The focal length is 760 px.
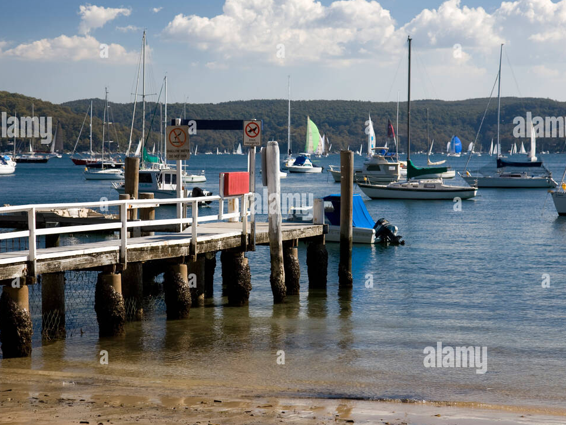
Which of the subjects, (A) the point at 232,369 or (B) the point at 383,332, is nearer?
(A) the point at 232,369

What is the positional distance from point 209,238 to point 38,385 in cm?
614

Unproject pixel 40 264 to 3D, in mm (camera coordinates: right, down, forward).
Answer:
(-4098, 888, 12762)

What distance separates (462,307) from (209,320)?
23.7 feet

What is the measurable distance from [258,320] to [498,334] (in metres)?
5.39

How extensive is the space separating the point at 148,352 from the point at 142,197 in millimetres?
9762

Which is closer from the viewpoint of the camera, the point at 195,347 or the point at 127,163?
the point at 195,347

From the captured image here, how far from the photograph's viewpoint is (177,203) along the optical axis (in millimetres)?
16413

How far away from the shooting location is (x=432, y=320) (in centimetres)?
1824

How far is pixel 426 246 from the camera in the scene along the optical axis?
34765 millimetres

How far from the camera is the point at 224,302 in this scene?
1926 centimetres

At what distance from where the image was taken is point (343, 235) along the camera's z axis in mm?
20931

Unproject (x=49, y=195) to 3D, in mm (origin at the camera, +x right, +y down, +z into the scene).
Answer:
(-22151, -1559, 71585)

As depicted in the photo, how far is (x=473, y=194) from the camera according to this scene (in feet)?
207

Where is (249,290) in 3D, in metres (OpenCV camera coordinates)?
(-0.83, 1.92, 18.56)

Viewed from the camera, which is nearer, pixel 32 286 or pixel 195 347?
pixel 195 347

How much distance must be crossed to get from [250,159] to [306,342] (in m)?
5.03

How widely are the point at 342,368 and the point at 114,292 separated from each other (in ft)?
15.5

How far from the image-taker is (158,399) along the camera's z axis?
10603 mm

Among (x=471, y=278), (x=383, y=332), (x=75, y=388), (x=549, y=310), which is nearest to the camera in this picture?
(x=75, y=388)

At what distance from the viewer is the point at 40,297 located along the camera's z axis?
19858 mm

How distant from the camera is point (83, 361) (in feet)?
43.2

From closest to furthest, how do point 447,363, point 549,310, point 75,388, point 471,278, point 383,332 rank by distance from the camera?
point 75,388
point 447,363
point 383,332
point 549,310
point 471,278
